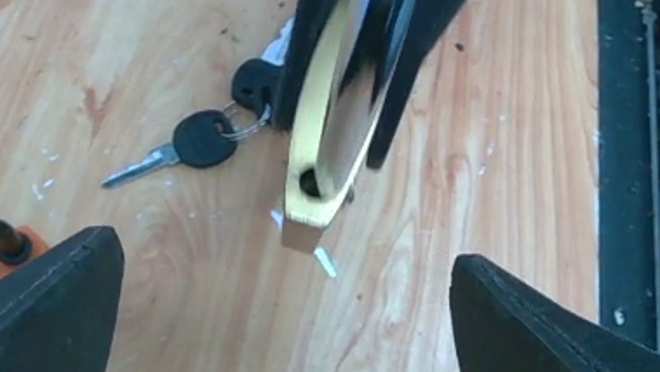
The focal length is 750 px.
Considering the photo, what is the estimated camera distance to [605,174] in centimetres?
31.5

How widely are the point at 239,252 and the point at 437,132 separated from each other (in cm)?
9.5

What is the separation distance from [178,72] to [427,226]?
119mm

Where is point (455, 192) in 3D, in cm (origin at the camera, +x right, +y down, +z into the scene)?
(4.8, 0.2, 29.7)

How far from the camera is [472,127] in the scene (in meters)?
0.312

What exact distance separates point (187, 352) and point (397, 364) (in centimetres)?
7.3

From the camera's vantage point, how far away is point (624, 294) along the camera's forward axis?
0.964ft

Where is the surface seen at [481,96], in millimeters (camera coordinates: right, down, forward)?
(62, -37, 319)

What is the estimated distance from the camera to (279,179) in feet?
0.955

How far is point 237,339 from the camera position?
0.262m

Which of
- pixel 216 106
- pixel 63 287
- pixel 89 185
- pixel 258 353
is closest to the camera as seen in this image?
pixel 63 287

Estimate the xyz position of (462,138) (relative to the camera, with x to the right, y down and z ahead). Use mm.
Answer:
(53, -19, 309)

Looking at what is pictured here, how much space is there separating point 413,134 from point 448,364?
0.092 metres

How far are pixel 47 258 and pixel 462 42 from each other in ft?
0.779

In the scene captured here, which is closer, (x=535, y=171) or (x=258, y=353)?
(x=258, y=353)

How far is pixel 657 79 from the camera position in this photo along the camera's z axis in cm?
34.0

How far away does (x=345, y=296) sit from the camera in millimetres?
274

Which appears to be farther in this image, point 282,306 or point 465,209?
point 465,209

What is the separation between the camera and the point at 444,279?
28.1cm

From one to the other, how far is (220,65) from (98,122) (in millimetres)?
56

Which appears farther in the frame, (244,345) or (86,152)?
(86,152)

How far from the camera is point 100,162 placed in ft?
0.937

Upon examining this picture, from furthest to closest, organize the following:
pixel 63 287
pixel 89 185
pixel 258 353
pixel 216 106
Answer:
1. pixel 216 106
2. pixel 89 185
3. pixel 258 353
4. pixel 63 287
